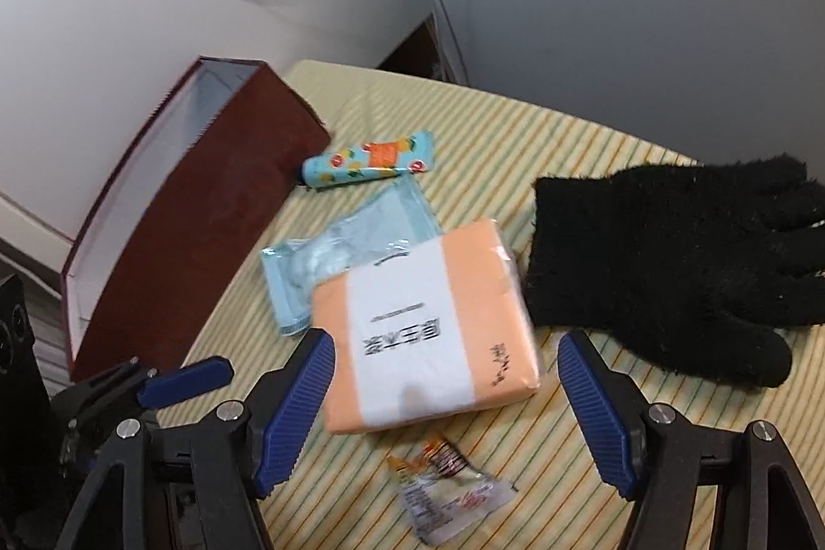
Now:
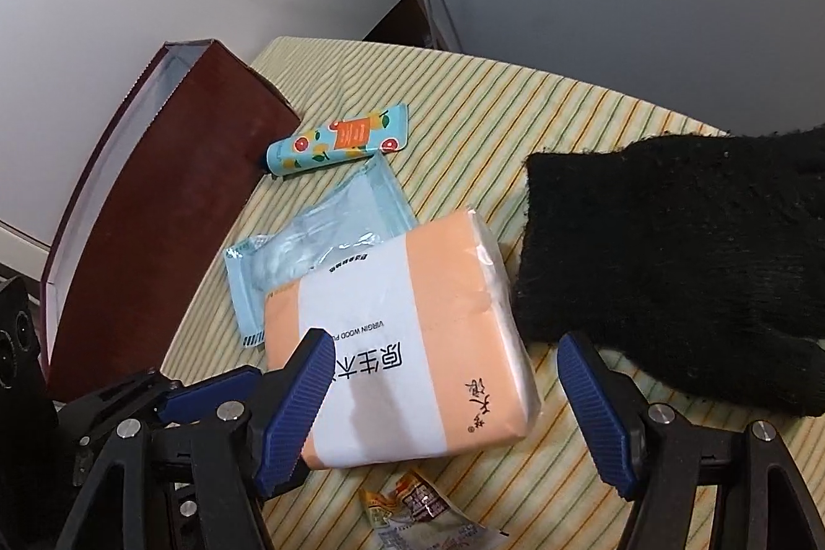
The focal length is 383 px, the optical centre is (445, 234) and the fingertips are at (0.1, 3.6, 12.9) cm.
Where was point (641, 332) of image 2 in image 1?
[624, 317]
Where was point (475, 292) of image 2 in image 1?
[497, 280]
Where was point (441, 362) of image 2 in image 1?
[471, 333]
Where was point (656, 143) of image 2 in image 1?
[638, 171]
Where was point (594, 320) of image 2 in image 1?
[586, 307]
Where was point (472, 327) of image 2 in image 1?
[495, 306]
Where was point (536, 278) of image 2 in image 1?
[541, 273]
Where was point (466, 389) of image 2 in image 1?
[490, 353]
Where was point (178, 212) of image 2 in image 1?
[212, 215]
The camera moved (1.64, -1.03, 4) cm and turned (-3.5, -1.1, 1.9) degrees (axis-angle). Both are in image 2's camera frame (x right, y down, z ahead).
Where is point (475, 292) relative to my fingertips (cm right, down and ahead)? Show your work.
Match in image 1: (497, 280)
Lens distortion: small
With the camera's turn undone = (497, 280) rotated by (3.5, 1.1, -1.9) degrees = (505, 255)
Shift in y = 255 - 292 = -37 px
Pixels from centre = 255 - 234 = 21 px
Depth = (focal length * move down - pixels from centre * move ahead) / shift = (383 * (-1.03) - 21 * 4) / (-37) = (-394.49 - 84) / (-37) = -478.49 / (-37) = 12.9 cm
Right of the camera = (x - centre x) * depth / focal length = (475 - 445) * 12.9 / 383 = 1.0 cm
Down from the camera = (y - centre y) * depth / focal length = (292 - 234) * 12.9 / 383 = 2.0 cm
Offset = (right, down, depth) - fingertips = (1.0, 2.0, 12.9) - (0.1, 3.6, 12.9) = (0.9, -1.6, 0.0) cm
Is that point where the fingertips would close? maybe
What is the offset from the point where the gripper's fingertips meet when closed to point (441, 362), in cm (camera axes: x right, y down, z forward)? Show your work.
Match in image 1: (471, 333)
Lens distortion: small
With the camera's turn undone = (471, 333) rotated by (3.5, 1.1, -1.9) degrees = (481, 308)
Shift in y = 308 - 362 = -54 px
Pixels from centre = 308 - 234 = 74 px
Depth = (focal length * move down - pixels from centre * move ahead) / shift = (383 * (-1.03) - 74 * 4) / (-54) = (-394.49 - 296) / (-54) = -690.49 / (-54) = 12.8 cm
Right of the camera ~ -0.2 cm
Down from the camera ~ 4.5 cm
Offset = (right, down, depth) - fingertips = (-0.2, 4.5, 12.8) - (0.1, 3.6, 12.9) = (-0.3, 0.9, -0.1) cm
Is that point where the fingertips would close? yes
